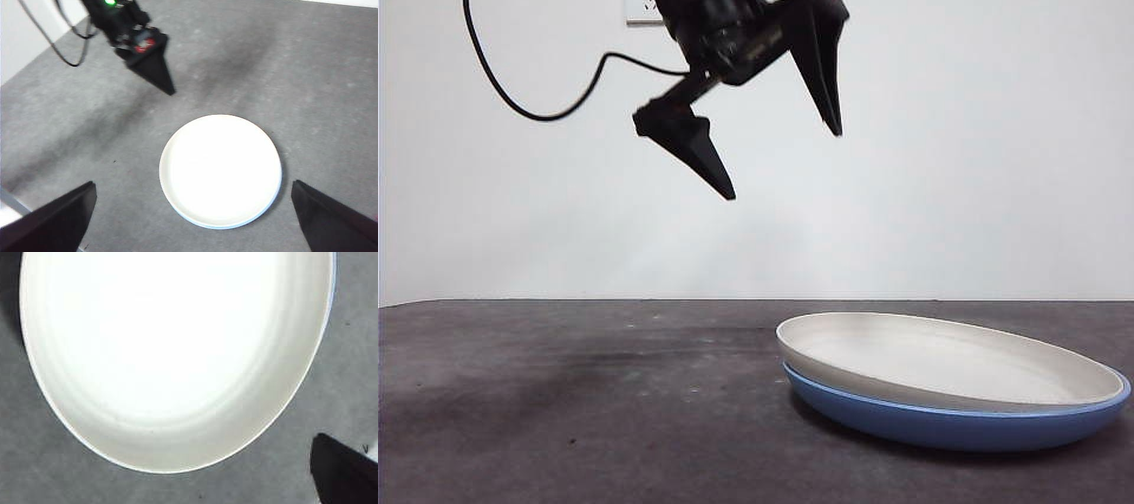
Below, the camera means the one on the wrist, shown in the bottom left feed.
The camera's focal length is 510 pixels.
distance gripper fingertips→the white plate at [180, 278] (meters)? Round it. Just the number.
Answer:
0.19
